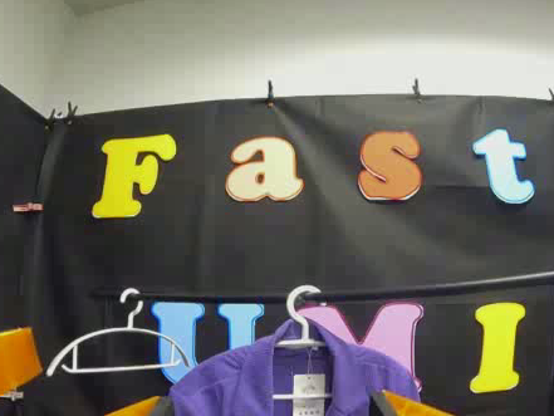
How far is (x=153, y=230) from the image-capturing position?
1.150 meters

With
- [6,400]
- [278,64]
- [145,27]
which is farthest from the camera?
[145,27]

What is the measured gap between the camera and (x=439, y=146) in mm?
1180

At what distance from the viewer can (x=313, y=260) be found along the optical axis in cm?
109.3

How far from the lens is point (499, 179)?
3.668 ft

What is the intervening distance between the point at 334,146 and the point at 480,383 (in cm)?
90.2

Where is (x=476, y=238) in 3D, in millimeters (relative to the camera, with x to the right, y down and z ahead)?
(579, 97, 1063)

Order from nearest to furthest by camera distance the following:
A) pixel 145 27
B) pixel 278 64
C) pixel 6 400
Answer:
1. pixel 6 400
2. pixel 278 64
3. pixel 145 27

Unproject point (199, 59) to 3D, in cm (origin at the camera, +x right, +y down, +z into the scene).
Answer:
(-36.8, -80.7, 178.4)

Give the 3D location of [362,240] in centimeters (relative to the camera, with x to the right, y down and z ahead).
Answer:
(23.8, 10.3, 109.8)

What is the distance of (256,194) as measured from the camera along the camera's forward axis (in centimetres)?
117.2

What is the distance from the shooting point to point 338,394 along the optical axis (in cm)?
50.7

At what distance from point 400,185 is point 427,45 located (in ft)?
3.201

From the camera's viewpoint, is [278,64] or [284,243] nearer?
[284,243]

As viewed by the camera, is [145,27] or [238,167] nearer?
[238,167]

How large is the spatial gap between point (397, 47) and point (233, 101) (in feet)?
2.915

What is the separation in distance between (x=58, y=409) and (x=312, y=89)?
4.818 ft

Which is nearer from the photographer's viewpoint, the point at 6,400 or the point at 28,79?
the point at 6,400

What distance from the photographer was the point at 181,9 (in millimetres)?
1964

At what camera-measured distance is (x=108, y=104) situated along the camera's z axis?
1.765 metres

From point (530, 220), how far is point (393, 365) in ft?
2.655

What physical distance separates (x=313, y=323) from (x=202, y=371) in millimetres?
180

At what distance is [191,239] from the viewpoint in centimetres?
113.6
